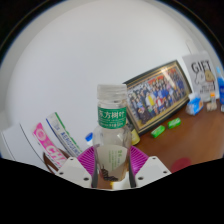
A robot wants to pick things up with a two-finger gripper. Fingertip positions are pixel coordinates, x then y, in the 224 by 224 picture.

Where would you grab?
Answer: [[168, 127], [181, 122]]

